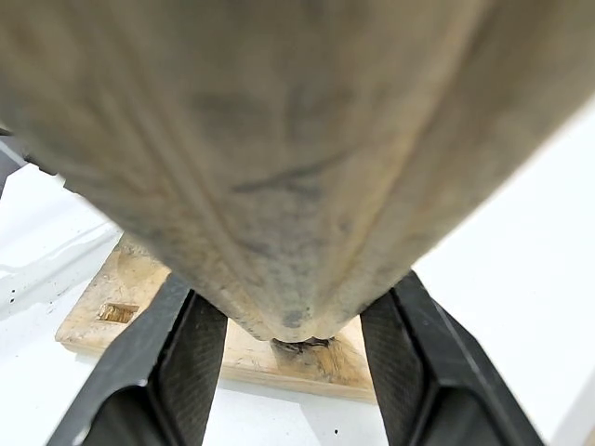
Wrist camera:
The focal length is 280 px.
Is pixel (439, 314) more remote from the camera than pixel (570, 308)? True or false? -> False
Pixel (570, 308) is how far from pixel (231, 215)? [meters] Roughly is fine. -> 0.18 metres
Compute the depth of pixel (392, 293) in camera coordinates. [meters] Roughly is fine. -> 0.07 metres
